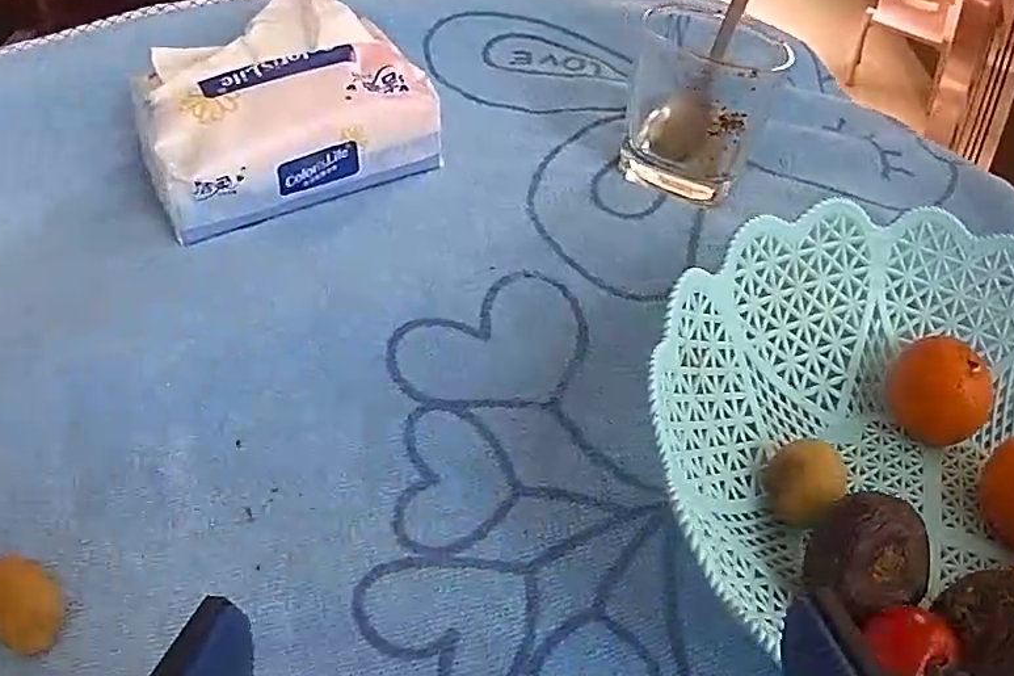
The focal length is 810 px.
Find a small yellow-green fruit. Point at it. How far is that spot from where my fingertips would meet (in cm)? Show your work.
Where the fingertips would meet: at (515, 597), depth ≈ 13.1 cm
Small yellow-green fruit: at (802, 481), depth ≈ 23.1 cm
Ahead = object depth - fingertip depth = 23.1 - 13.1 = 10.0 cm
Right of the fingertips ≈ 8.6 cm
Down from the fingertips ≈ -0.6 cm
Total distance = sqrt(ahead^2 + right^2 + down^2) = sqrt(10.0^2 + 8.6^2 + (-0.6)^2) = 13.2 cm
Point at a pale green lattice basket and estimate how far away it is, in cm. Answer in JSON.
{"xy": [867, 297], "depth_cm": 28.0}
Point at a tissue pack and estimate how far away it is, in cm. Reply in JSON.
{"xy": [290, 133], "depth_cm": 31.4}
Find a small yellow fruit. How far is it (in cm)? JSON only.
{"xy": [19, 601], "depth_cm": 18.6}
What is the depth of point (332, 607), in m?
0.217
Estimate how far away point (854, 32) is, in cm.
294.1
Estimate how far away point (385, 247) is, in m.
0.321
